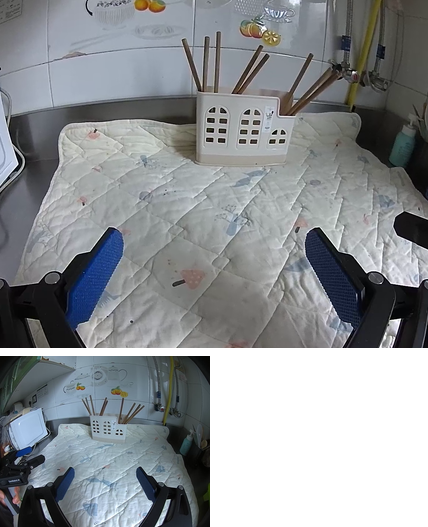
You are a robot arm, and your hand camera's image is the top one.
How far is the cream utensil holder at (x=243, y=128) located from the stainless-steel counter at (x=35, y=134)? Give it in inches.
~19.1 in.
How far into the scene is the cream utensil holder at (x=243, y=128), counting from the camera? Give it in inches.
~16.0 in.
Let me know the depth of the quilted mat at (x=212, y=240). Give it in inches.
~11.1 in.
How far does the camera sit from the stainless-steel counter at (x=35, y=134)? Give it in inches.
~16.4 in.
